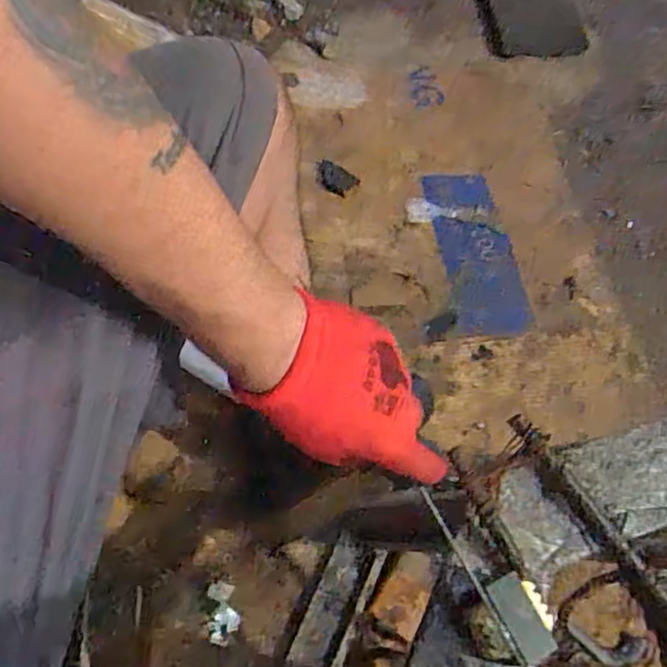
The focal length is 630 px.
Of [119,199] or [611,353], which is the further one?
[611,353]

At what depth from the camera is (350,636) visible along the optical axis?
700mm

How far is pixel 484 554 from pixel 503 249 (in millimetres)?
641

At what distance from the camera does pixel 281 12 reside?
1.145 meters

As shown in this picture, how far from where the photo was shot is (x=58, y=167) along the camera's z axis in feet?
0.815

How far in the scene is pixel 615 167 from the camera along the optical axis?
1.058 metres

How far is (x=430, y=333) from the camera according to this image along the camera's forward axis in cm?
90.5

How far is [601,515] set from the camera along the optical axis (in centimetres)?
45.2

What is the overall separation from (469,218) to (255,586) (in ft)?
2.070

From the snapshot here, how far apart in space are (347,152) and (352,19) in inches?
14.43

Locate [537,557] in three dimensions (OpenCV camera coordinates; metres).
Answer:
(0.142, 0.156, 0.436)

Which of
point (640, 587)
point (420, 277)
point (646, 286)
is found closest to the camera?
point (640, 587)

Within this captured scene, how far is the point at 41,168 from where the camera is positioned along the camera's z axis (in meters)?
0.248

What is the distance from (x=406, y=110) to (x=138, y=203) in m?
0.888

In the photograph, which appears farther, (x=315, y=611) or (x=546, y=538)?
(x=315, y=611)

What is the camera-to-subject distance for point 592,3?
110.6cm

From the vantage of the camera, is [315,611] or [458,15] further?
[458,15]

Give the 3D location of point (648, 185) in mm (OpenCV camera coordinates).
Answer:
(529, -249, 1053)

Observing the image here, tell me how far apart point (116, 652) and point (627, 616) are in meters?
0.527

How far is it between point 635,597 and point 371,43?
3.733 feet

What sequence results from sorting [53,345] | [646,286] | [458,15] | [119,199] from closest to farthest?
[119,199], [53,345], [646,286], [458,15]

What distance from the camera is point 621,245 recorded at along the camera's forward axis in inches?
42.08

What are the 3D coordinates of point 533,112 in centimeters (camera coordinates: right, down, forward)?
(33.9, -37.5, 106.5)
